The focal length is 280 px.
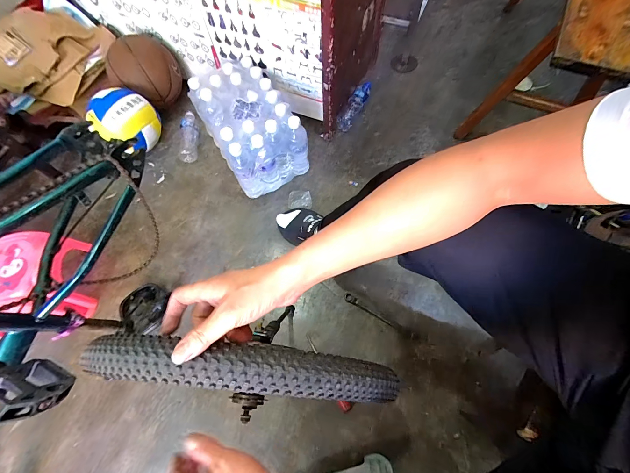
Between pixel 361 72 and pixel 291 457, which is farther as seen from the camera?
pixel 361 72

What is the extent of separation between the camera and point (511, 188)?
0.27m

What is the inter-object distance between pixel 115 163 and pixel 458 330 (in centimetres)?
84.8

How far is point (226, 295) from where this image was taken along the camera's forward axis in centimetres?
28.9

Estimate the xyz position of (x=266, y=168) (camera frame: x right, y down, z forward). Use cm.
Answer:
(-14.5, -20.3, 83.8)

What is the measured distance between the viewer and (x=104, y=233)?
1.722ft

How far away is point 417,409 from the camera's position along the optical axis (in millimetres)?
683

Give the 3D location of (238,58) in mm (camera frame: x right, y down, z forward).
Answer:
(-252, -589, 935)

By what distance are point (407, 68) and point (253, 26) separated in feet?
2.19

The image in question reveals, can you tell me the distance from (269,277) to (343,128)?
0.86m

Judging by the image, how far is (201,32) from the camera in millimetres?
907

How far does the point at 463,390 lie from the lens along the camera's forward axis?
68.4cm

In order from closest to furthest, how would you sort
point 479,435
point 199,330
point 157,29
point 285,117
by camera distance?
point 199,330 < point 479,435 < point 285,117 < point 157,29

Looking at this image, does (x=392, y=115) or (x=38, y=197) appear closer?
(x=38, y=197)

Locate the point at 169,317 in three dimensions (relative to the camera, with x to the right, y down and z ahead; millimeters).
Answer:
(-165, 92, 323)

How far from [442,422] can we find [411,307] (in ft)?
0.89

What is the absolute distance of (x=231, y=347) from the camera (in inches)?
11.60

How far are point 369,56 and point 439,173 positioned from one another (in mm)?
891

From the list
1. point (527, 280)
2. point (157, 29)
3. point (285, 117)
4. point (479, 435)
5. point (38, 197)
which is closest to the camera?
point (527, 280)

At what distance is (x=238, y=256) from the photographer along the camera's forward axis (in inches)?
33.66

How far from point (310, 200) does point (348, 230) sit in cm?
62.5

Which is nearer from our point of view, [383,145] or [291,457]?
[291,457]

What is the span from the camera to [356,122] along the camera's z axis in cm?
102.3
